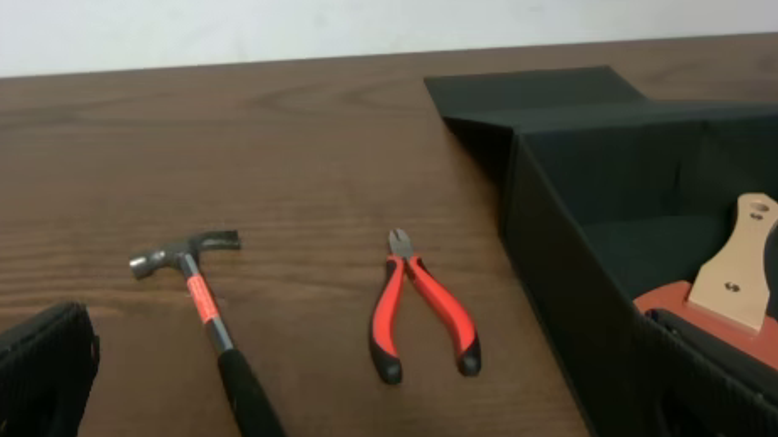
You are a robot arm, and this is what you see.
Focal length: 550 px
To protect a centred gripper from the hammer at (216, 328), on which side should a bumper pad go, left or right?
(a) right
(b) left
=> b
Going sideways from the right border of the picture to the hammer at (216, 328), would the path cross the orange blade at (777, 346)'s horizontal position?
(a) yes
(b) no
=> a
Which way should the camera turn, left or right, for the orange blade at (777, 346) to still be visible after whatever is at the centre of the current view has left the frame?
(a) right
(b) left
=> a
